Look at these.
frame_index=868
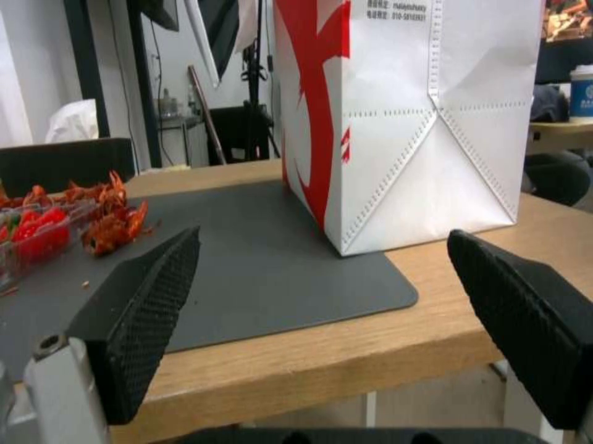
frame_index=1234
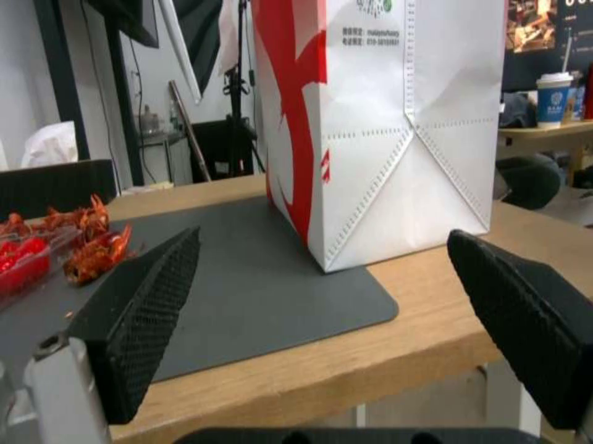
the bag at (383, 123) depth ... 10.6 inches.
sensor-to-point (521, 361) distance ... 3.3 inches.
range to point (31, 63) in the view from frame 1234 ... 31.5 inches.
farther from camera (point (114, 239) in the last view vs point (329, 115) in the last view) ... Point (114, 239) in the last view.
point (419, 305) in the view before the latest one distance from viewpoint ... 8.0 inches.
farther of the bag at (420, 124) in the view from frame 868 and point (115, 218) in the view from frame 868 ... Point (115, 218) in the view from frame 868.
